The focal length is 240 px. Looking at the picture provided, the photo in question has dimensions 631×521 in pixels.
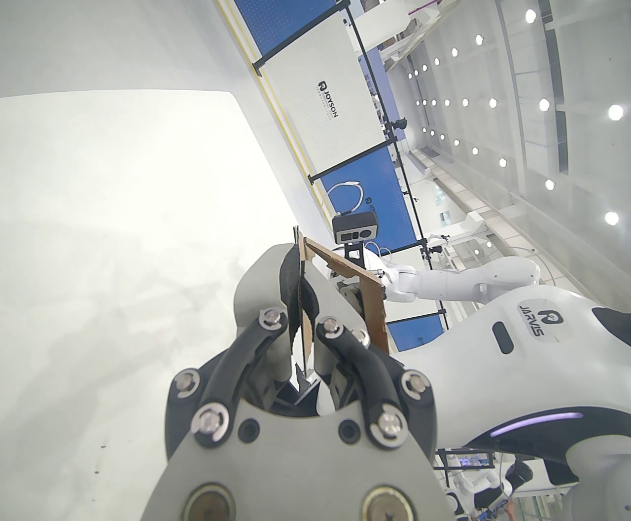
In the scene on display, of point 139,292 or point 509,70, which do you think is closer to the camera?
point 139,292

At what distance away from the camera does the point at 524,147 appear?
14.242 feet

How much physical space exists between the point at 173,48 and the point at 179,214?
1849 millimetres

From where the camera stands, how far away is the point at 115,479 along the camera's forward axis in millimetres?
211

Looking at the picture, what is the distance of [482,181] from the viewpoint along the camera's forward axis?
578.7 centimetres

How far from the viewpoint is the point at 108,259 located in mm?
278

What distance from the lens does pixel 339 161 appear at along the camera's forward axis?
3030 millimetres

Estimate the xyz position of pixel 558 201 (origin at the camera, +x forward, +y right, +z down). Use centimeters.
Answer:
(403.0, 478.6, -117.9)

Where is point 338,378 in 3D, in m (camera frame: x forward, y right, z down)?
(0.083, 0.013, 0.040)

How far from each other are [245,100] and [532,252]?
600.4 cm

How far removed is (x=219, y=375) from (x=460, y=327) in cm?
58.0

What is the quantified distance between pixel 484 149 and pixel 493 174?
635mm

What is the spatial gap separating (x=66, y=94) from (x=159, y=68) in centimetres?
149.1

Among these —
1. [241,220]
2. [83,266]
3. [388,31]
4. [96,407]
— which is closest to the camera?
[96,407]

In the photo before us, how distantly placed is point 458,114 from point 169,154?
24.833ft

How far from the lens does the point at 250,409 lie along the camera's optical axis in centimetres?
6.2

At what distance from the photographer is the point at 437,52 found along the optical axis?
5.307 metres

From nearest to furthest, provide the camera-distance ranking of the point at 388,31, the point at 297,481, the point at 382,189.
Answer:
the point at 297,481 → the point at 382,189 → the point at 388,31

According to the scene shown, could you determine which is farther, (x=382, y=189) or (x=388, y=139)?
(x=382, y=189)

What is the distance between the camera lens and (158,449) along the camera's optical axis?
260 millimetres

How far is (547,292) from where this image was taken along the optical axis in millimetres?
409

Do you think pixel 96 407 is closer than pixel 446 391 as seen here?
Yes

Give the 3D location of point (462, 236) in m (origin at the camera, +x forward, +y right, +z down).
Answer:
(5.640, 3.936, -0.693)
